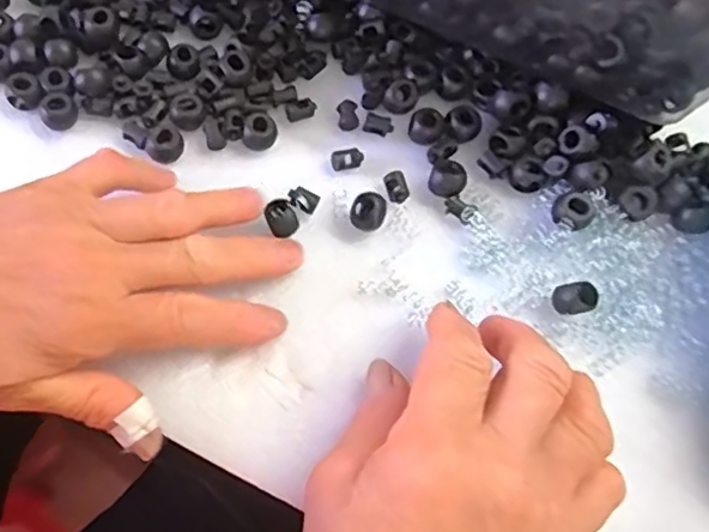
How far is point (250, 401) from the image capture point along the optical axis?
28.0cm

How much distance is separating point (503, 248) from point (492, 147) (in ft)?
0.17

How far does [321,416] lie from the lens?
282 millimetres

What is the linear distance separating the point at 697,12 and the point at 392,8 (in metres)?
0.13

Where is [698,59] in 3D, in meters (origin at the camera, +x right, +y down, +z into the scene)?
(0.142, -0.088, 0.326)

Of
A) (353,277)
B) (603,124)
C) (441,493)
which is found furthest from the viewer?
(603,124)

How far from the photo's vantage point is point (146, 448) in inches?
9.88

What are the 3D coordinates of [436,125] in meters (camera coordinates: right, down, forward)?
(0.037, -0.068, 0.341)

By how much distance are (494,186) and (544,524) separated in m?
0.17

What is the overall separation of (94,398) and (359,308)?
0.12 meters

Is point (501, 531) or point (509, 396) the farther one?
point (509, 396)

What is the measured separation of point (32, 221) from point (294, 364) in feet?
0.41

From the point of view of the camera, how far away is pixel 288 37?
0.35 m

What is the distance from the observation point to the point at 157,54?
32.4 centimetres

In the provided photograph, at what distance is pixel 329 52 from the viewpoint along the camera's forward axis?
0.35 meters

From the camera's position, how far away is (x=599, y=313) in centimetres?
32.6

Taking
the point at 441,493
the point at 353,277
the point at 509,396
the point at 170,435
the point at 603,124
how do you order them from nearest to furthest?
the point at 441,493, the point at 509,396, the point at 170,435, the point at 353,277, the point at 603,124

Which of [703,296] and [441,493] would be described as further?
[703,296]

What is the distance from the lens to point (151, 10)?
337mm

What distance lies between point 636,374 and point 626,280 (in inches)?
1.69

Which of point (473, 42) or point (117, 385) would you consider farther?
point (473, 42)

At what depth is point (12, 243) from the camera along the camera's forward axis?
0.749ft

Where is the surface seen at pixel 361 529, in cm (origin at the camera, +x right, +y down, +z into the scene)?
(0.1, 8.4, 21.5)
